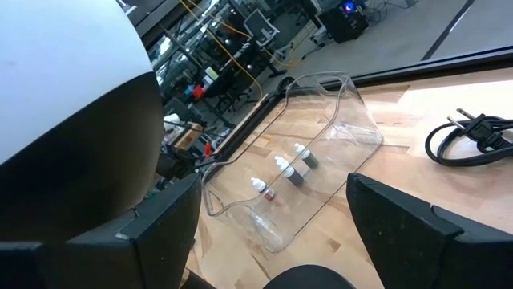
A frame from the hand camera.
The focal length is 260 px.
claw tip to the white cap at <259, 185> distance (inches) ... 13.4
